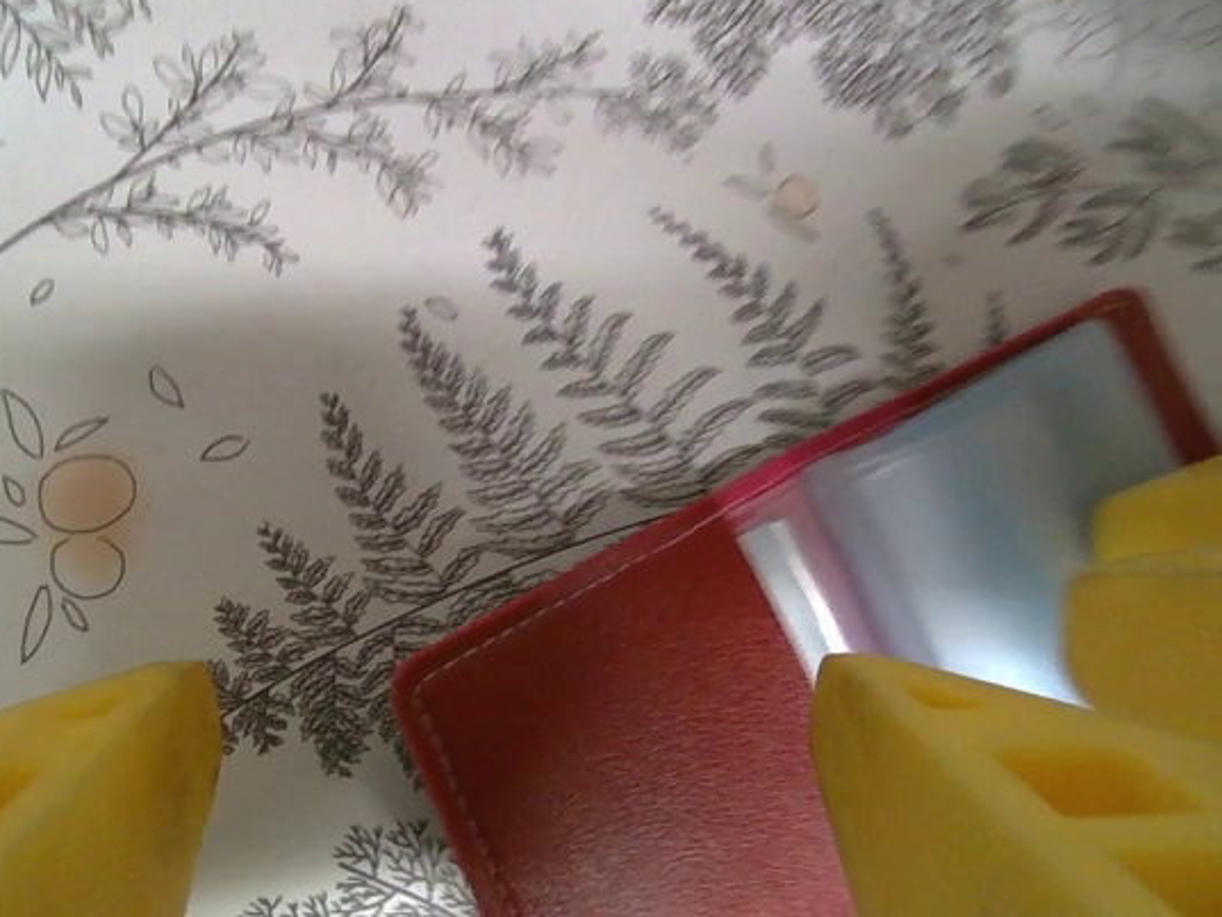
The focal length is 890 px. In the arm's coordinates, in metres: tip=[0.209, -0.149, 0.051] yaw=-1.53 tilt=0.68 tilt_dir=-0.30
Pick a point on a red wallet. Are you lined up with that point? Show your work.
Red wallet: pixel (608, 729)
Where the gripper would land if it went straight down: (451, 653)
Error right in the image ≈ 0.024 m
Error up in the image ≈ -0.012 m
Image right, in the arm's axes = (cos(yaw), sin(yaw)) = (cos(-1.53), sin(-1.53)) = (0.041, -0.999)
Image up, in the arm's axes = (-sin(yaw), cos(yaw)) = (0.999, 0.041)
Move = error right × image right + error up × image up = 0.024 × (0.041, -0.999) + (-0.012) × (0.999, 0.041) = (-0.011, -0.024) m
Goal = tip + move = (0.209, -0.149) + (-0.011, -0.024) = (0.198, -0.173) m
Distance to move = √((-0.011)² + (-0.024)²) = 0.026 m
Lined up (within 0.02 m)? 0.026 ≥ 0.02, so no
